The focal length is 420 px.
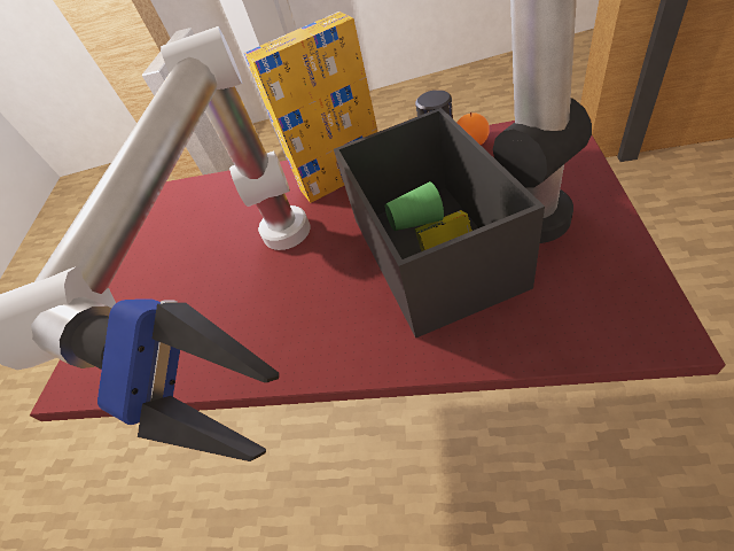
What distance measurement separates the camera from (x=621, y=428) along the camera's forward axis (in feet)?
4.47

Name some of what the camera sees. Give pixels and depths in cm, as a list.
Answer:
- cup (415, 208): 65.2 cm
- box (315, 98): 77.6 cm

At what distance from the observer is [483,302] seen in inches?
25.17

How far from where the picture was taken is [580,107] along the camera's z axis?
60.1cm

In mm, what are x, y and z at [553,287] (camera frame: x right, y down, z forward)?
(288, 19, 653)

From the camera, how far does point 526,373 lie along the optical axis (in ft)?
1.89

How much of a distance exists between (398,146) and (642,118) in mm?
1782

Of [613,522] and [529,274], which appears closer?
[529,274]

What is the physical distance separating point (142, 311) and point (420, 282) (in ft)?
1.10

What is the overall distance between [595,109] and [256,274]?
192.2 cm

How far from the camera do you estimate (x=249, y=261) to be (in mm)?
838

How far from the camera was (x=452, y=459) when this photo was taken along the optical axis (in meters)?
1.41

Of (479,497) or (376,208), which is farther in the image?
(479,497)

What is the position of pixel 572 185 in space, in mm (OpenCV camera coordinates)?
(381, -167, 783)

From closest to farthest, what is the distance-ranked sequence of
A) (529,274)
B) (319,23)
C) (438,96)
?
(529,274) < (319,23) < (438,96)

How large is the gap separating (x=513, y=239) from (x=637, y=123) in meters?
1.89

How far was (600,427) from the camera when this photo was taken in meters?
1.38

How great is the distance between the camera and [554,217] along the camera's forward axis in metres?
0.70
